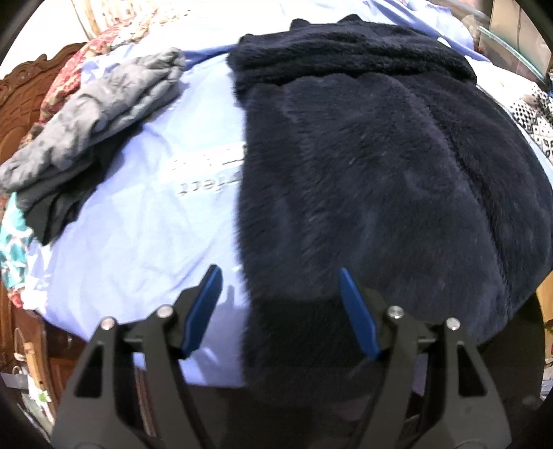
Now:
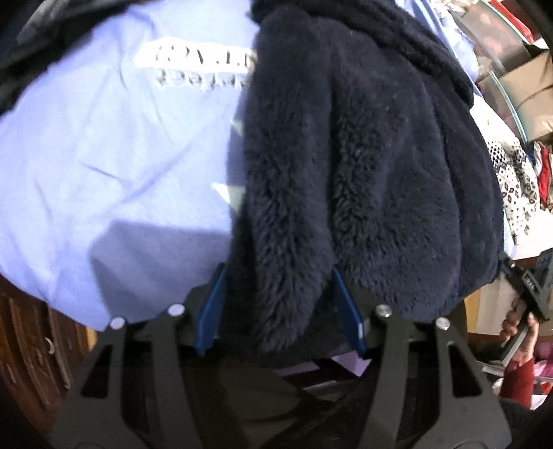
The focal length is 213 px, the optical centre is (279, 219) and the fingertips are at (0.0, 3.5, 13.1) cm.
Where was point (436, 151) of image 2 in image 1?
[439, 160]
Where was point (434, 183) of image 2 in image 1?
[440, 201]
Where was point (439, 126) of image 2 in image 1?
[441, 127]
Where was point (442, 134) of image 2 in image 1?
[446, 134]
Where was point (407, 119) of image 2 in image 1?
[385, 152]
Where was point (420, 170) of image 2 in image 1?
[420, 194]
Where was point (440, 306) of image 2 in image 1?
[483, 323]
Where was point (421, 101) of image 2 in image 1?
[409, 114]
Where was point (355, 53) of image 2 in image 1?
[325, 103]
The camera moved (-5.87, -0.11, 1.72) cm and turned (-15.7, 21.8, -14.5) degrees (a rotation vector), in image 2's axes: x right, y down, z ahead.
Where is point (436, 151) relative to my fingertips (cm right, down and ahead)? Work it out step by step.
Same point in image 1: (439, 160)
Lens distortion: too large to triangulate
Depth ≈ 16.7 cm
Right of the camera ≈ 16.2 cm
Down from the camera ≈ -7.1 cm
From the fingertips = (right, down, depth) - fingertips = (16.2, -7.1, 16.7) - (0.0, 3.5, 13.1) = (16.2, -10.6, 3.6) cm
Between the fingers? no
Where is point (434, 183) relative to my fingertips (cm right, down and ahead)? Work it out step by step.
Same point in image 1: (440, 201)
Lens distortion: large, but it mostly cancels out here
With the camera's turn undone = (440, 201) rotated by (15.7, -21.8, 14.5) degrees = (347, 175)
Parallax in x = 347 - 434 = -87 px
Pixels from centre = 347 - 279 = 68 px
Depth = (focal length × move right - pixels from centre × move ahead) / parallax = (213 × (-5.87) - 68 × 1.72) / (-87) = (-1250.31 - 116.96) / (-87) = -1367.27 / (-87) = 15.7 cm
Right of the camera ≈ 14.4 cm
Down from the camera ≈ -3.3 cm
From the fingertips = (right, down, depth) - fingertips = (14.4, -3.3, 15.7) - (0.0, 3.5, 13.1) = (14.4, -6.8, 2.6) cm
Between the fingers? no
